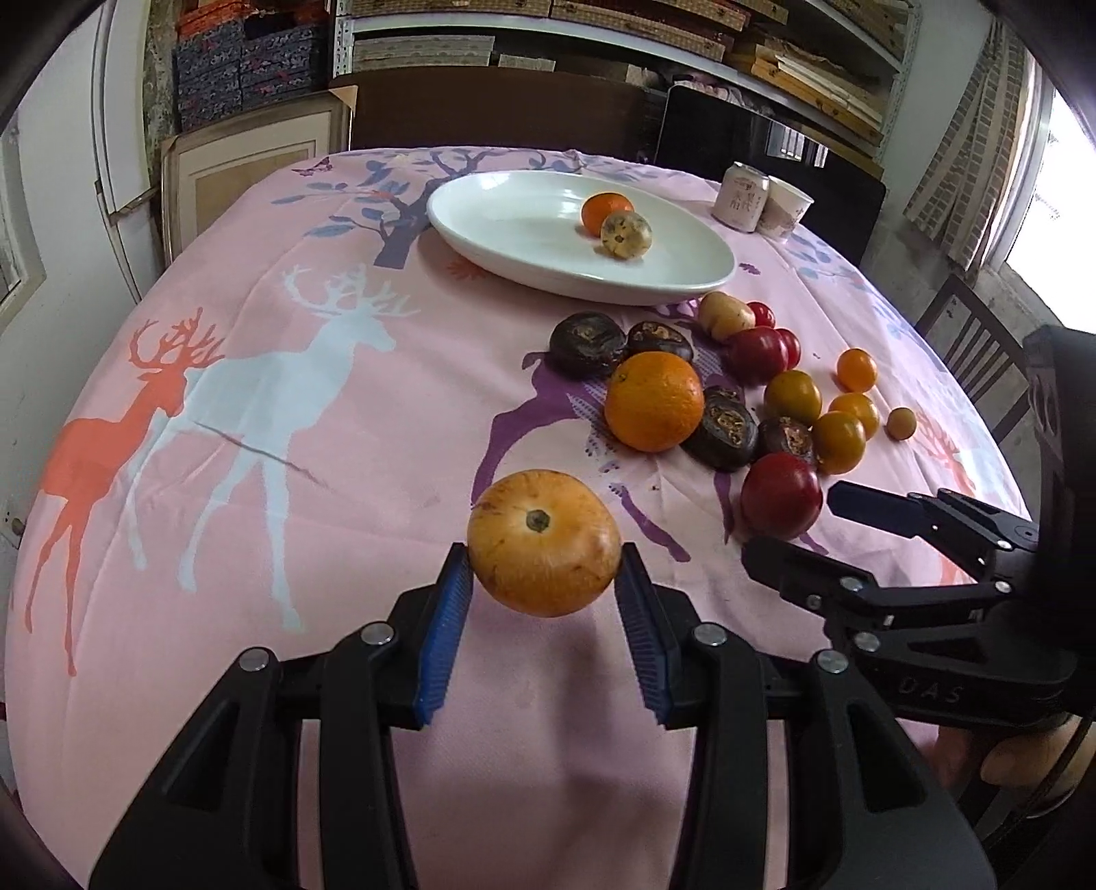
If the camera wanted to lean toward the red fruit at (781,492), which way would it lean, left or right? right
Would it be wrong to say the red fruit at (781,492) is in the left half of the picture? yes
